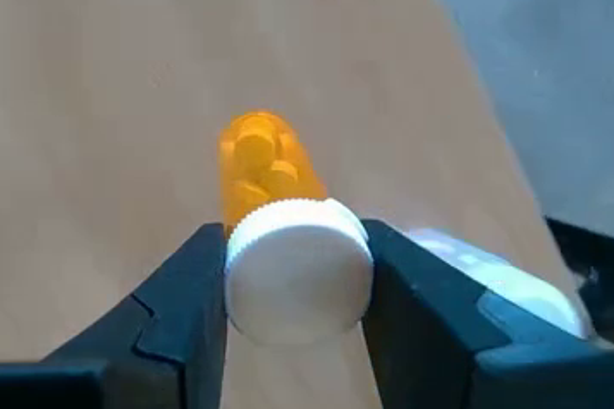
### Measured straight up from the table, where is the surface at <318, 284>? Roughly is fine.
0.10 meters.

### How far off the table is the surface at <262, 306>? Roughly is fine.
0.10 meters.

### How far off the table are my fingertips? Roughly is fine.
0.08 meters.

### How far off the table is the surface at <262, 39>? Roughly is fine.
0.00 meters.

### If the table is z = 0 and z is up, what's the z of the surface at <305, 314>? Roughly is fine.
0.10 meters.

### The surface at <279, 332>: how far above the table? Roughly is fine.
0.09 meters.

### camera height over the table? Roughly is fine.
0.18 meters.

